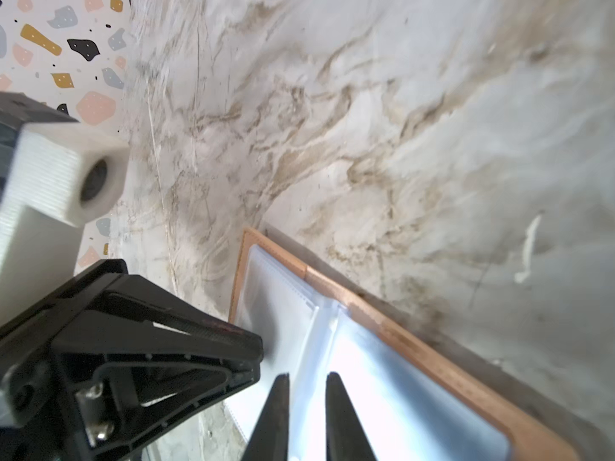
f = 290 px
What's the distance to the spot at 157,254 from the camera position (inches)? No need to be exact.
approximately 13 inches
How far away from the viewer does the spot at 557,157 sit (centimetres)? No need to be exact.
approximately 8 centimetres
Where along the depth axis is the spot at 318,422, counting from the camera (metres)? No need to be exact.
approximately 0.13 metres
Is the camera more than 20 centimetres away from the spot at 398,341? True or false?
false
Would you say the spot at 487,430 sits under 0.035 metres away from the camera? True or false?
false
